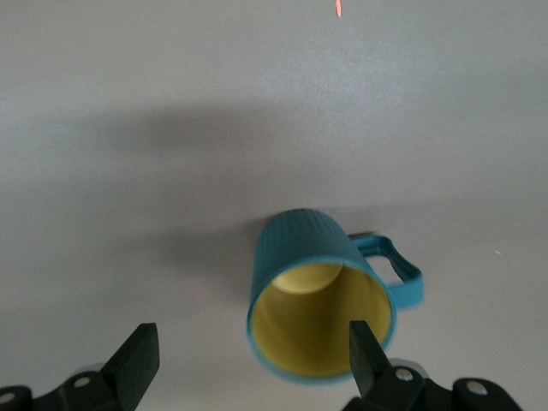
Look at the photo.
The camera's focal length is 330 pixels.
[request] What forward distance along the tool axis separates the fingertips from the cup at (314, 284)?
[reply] Along where the gripper points, the separation between its tips and the cup at (314, 284) is 4.1 in.
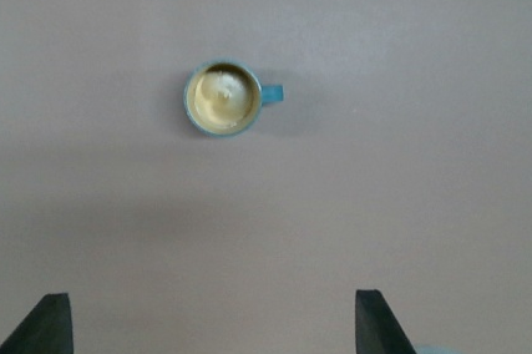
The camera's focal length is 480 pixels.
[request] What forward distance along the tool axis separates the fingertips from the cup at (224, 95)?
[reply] Along where the gripper points, the separation between its tips and the cup at (224, 95) is 17.4 in.
